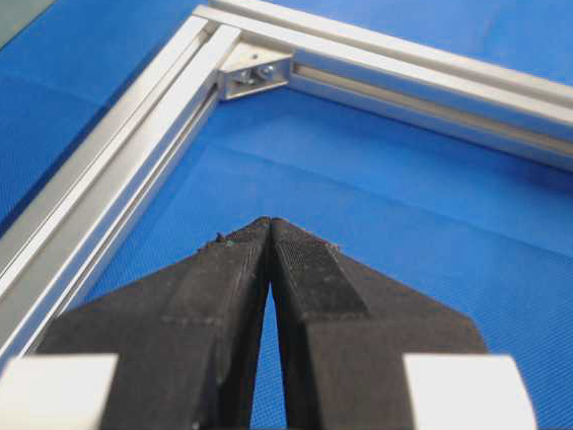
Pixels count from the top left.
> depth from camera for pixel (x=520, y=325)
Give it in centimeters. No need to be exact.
about 26 cm
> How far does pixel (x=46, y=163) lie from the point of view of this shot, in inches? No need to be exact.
about 12 in
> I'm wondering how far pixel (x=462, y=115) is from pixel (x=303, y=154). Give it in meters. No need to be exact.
about 0.08 m
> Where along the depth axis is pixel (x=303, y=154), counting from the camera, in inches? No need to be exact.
about 12 in
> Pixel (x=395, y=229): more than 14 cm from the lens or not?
yep
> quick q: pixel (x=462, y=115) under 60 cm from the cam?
yep
